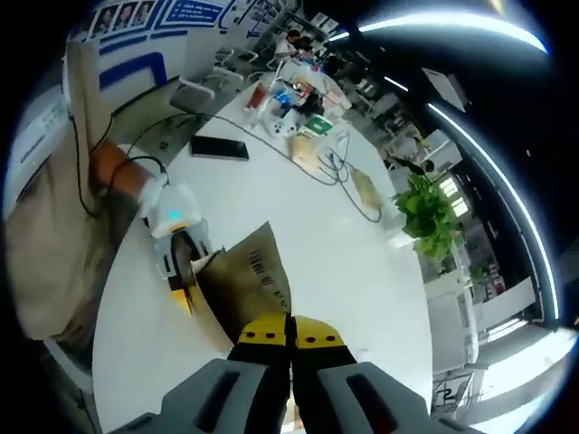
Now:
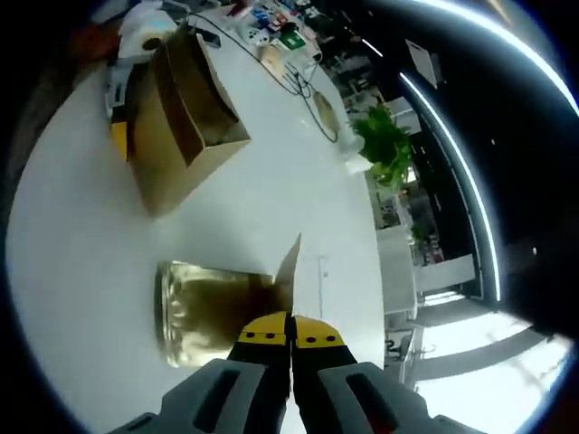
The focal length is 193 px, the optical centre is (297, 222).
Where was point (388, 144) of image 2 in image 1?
[427, 219]
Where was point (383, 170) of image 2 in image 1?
[425, 245]
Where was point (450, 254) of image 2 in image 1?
[511, 280]
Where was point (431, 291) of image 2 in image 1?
[495, 325]
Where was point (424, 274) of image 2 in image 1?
[485, 310]
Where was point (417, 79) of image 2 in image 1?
[445, 106]
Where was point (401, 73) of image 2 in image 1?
[429, 104]
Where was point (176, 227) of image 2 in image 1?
hidden
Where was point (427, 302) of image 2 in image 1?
[491, 337]
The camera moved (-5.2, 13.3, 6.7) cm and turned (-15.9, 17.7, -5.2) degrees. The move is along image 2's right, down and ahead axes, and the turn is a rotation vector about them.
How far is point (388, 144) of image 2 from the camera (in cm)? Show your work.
Match in image 1: (427, 219)
Lens distortion: too large to triangulate
Estimated depth ~ 63.4 cm
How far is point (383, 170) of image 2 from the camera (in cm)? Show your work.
Match in image 1: (425, 245)
Lens distortion: too large to triangulate
Estimated depth ~ 68.7 cm
